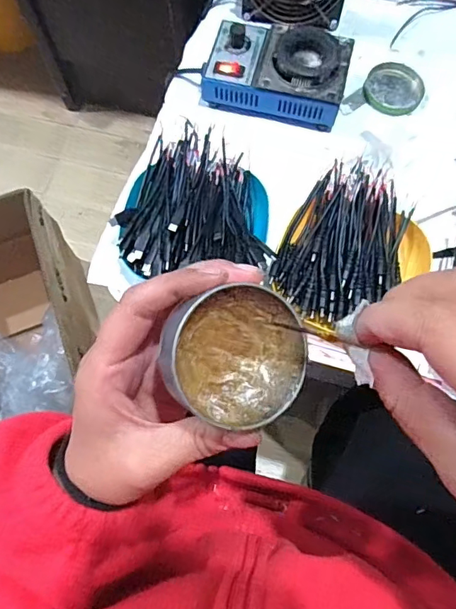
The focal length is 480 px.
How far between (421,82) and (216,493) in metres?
0.500

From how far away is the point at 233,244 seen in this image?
0.447m

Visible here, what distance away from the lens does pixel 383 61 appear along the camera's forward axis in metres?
0.577

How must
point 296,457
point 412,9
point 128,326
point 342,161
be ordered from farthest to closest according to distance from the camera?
point 296,457
point 412,9
point 342,161
point 128,326

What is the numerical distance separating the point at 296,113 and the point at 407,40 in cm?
19.2

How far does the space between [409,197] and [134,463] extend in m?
0.368

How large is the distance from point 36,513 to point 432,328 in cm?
21.0

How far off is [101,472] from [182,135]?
1.150 ft

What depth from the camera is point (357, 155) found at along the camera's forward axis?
1.558 feet

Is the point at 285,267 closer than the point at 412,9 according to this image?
Yes

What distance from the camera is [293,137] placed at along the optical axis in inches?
19.16

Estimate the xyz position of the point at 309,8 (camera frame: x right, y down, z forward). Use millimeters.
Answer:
(96, -348, 568)

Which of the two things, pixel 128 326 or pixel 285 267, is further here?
pixel 285 267

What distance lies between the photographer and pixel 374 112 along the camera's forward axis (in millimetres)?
544

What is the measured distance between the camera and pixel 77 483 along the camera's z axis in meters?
0.250

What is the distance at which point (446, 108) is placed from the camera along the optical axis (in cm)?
55.3

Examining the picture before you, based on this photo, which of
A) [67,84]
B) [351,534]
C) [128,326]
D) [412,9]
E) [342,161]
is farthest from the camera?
[67,84]

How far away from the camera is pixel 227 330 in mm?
225

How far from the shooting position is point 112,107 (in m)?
1.166

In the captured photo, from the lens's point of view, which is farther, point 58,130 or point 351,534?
point 58,130

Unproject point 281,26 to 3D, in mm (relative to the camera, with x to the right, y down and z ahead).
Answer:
(59, -305, 531)

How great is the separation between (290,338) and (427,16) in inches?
21.91

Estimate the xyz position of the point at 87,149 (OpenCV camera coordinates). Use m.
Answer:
(-0.332, -0.366, 1.144)
